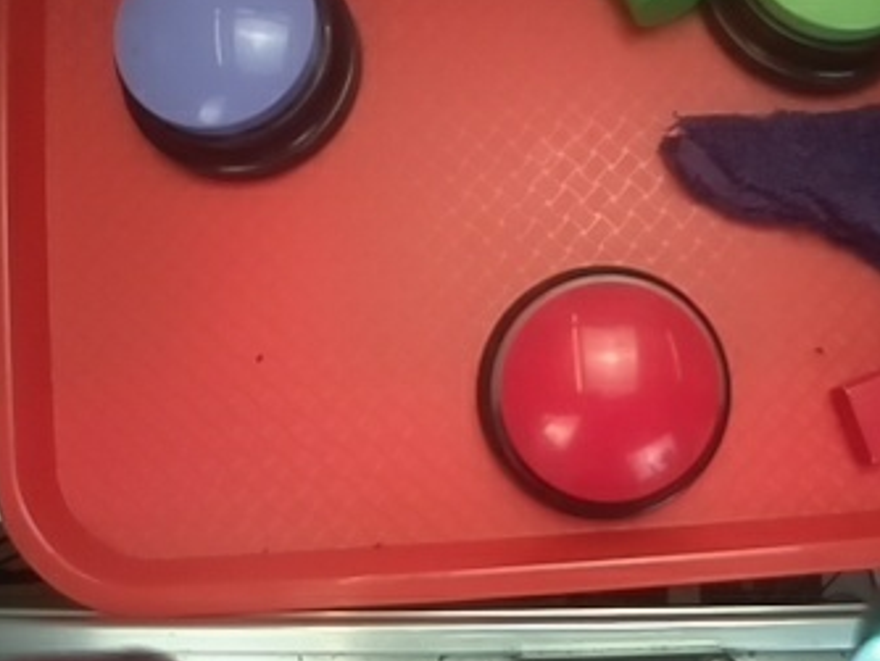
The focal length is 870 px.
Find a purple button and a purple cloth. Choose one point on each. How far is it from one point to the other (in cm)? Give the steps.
Purple button: at (214, 30), depth ≈ 28.5 cm
Purple cloth: at (870, 175), depth ≈ 30.3 cm
Offset in the image plane ≈ 23.0 cm
Depth offset = 30.3 − 28.5 = 1.8 cm
Distance = √(offset in the image plane² + depth offset²) = √(23.0² + 1.8²) = 23.1 cm
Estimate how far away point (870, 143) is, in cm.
30.5
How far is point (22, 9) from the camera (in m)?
0.314
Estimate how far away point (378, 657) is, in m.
0.294
